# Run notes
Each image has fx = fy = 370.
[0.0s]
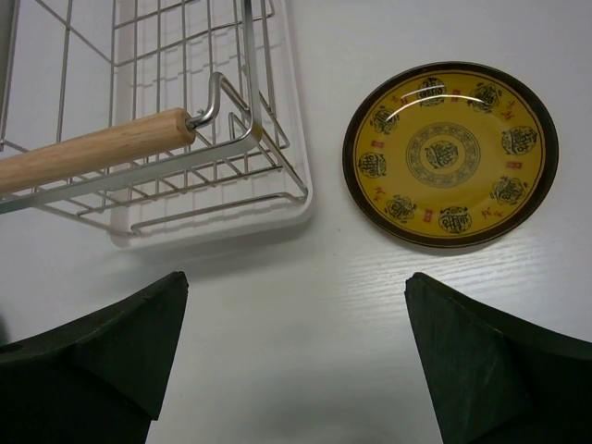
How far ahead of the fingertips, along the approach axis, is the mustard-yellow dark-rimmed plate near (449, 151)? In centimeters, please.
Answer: In the gripper's forward direction, the gap from the tips to the mustard-yellow dark-rimmed plate near (449, 151) measures 14.4 cm.
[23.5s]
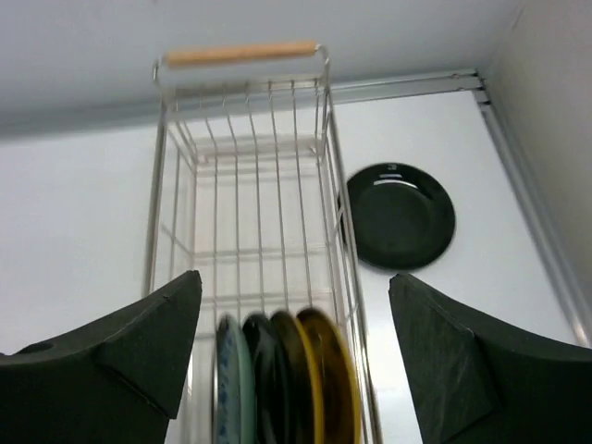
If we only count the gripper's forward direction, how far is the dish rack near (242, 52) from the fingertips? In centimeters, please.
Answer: Counting only the direction the gripper points, the dish rack near (242, 52) is ahead of the jaw tips by 27.6 cm.
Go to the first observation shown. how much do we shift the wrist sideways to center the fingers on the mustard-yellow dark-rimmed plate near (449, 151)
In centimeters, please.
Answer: The lateral move that lines the hand up with the mustard-yellow dark-rimmed plate near (449, 151) is 11.8 cm to the right.
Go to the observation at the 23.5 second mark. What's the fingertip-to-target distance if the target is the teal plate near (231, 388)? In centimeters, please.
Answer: The separation between the fingertips and the teal plate near (231, 388) measures 15.0 cm.
